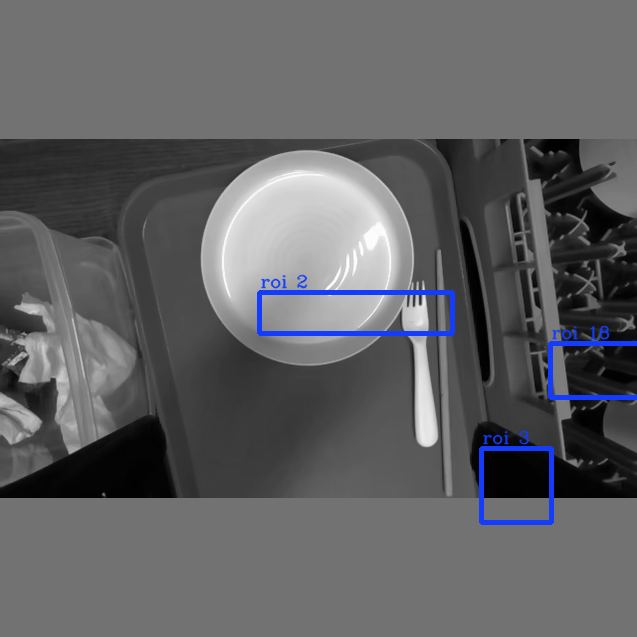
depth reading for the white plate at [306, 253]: 30.2 centimeters
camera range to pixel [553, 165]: 27.7 centimeters
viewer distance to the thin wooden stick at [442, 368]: 31.3 centimeters
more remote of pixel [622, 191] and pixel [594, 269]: Pixel [594, 269]
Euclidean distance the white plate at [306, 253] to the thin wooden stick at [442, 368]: 17.2 centimeters
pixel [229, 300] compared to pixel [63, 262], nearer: Pixel [63, 262]
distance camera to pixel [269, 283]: 30.3 centimeters
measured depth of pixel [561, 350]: 21.6 centimeters
